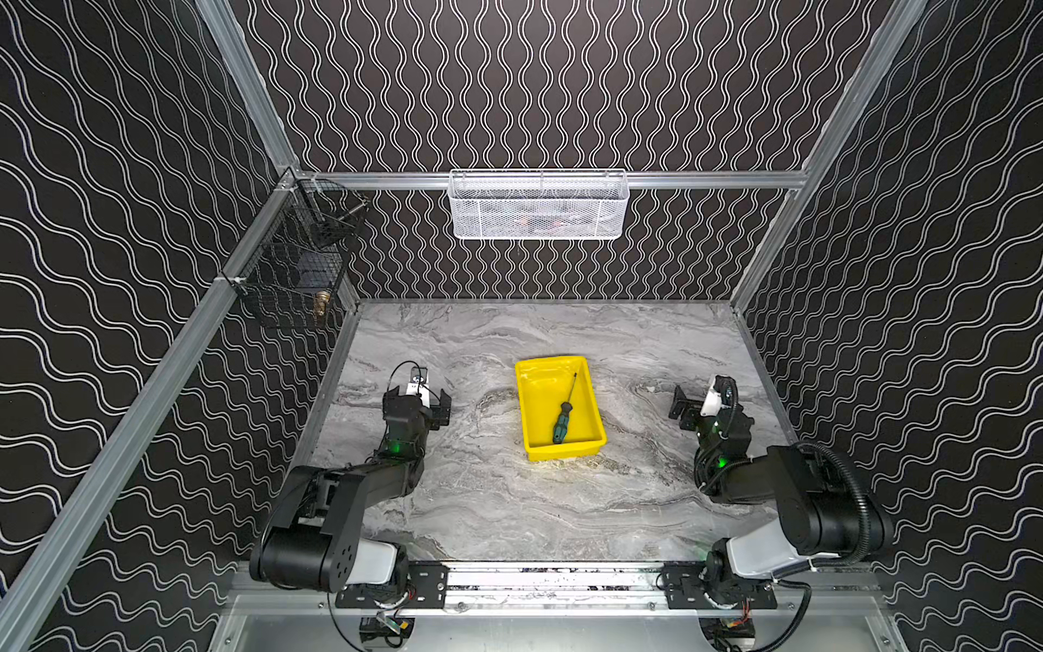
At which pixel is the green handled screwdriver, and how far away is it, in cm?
(560, 430), 92.7 cm
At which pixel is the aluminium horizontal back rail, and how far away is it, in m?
(303, 180), 0.927 m
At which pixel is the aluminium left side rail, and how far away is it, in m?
(198, 353), 0.638 m
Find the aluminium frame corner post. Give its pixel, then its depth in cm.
(871, 58), 76.2 cm
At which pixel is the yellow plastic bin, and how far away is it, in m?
(544, 386), 1.041 m
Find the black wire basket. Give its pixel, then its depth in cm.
(297, 264), 93.0 cm
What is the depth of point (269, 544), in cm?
43.8
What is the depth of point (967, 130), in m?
0.608
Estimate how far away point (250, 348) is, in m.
0.811
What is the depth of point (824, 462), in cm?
53.8
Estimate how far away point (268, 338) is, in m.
0.869
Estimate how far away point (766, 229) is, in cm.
107.3
